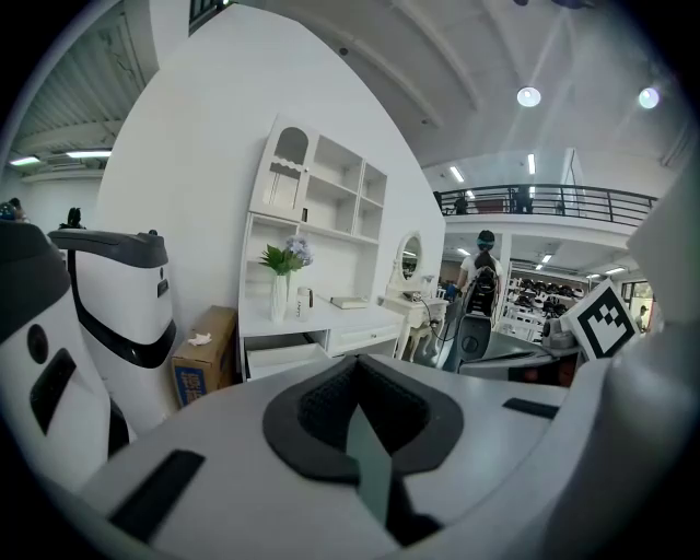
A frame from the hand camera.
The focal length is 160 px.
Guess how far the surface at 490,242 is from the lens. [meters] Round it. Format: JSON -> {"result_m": 1.32}
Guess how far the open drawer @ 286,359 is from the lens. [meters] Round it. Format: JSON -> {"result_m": 0.69}
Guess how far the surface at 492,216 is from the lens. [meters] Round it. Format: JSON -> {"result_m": 3.42}
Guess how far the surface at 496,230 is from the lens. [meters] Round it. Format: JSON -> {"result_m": 3.41}
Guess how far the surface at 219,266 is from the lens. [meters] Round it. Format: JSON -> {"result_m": 0.87}
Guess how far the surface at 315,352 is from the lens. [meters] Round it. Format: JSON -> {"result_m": 0.78}
